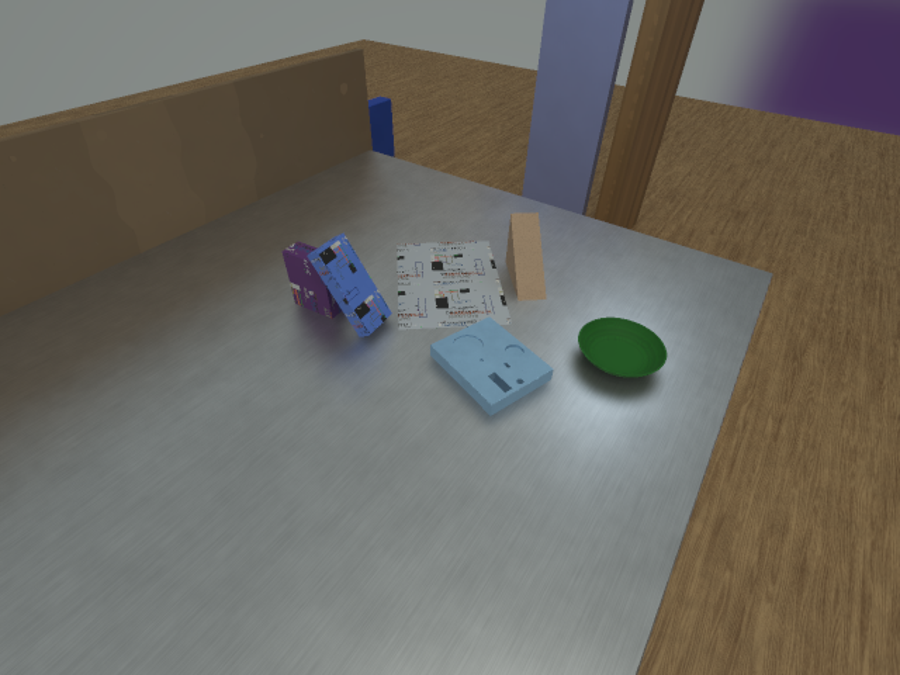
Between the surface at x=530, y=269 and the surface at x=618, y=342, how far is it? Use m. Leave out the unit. 0.224
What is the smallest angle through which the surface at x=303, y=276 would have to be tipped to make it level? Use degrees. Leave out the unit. 90
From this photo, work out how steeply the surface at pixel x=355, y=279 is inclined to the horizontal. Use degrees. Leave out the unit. 58
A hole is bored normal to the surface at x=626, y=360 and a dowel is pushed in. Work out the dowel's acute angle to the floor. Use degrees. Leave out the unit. 90
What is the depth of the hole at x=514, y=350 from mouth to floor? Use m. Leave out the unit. 0.006
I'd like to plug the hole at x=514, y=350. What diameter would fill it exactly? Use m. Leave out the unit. 0.032
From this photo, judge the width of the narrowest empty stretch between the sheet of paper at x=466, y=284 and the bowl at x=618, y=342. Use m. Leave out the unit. 0.124
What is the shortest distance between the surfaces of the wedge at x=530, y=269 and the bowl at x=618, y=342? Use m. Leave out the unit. 0.120
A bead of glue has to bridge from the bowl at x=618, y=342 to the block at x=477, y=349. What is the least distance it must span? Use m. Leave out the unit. 0.061
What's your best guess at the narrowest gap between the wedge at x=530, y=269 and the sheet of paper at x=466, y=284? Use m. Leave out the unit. 0.024
